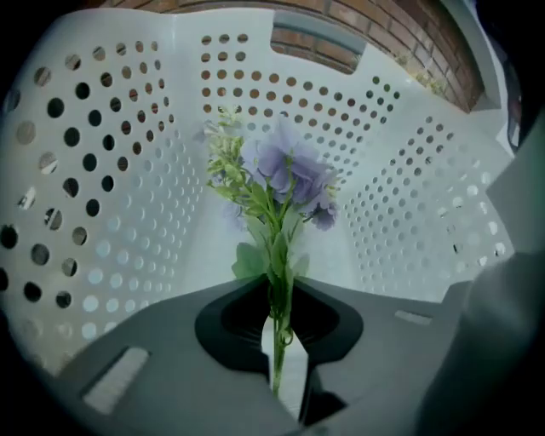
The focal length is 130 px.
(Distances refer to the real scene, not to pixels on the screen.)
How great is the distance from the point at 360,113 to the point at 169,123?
0.176m

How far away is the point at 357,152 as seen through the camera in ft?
0.415

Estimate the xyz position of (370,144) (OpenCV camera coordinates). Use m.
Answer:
(0.109, -0.081, 0.116)

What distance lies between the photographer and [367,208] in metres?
0.156

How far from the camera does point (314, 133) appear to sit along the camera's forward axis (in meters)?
0.114

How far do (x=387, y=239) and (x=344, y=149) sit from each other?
11.8 centimetres

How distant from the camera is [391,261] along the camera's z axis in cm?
11.3

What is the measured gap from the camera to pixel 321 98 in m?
0.087

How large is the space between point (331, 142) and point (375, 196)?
0.300 ft

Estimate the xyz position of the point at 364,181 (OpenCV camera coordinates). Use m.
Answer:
(0.125, -0.045, 0.153)

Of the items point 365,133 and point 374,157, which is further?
point 374,157

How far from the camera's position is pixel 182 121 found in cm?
8.7

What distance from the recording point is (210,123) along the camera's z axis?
0.115 metres

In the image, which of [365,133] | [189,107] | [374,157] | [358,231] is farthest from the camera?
[358,231]

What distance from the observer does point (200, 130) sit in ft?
0.387

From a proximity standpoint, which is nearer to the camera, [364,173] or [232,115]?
[232,115]

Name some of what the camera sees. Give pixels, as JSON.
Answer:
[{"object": "flowers", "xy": [285, 171]}, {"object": "basket", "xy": [101, 171]}]

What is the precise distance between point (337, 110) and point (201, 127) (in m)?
0.143
